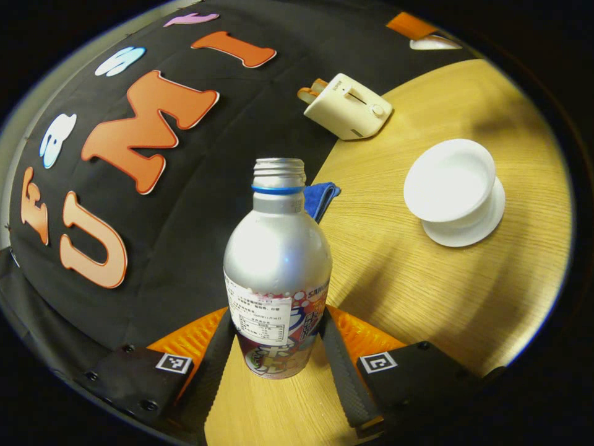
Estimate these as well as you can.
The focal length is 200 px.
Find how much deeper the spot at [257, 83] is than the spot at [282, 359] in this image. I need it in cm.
39.3 cm
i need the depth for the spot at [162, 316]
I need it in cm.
49.9 cm
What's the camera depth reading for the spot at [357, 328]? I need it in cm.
10.4 cm
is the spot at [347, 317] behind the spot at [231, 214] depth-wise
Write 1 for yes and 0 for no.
0
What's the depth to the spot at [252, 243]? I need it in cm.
9.0 cm
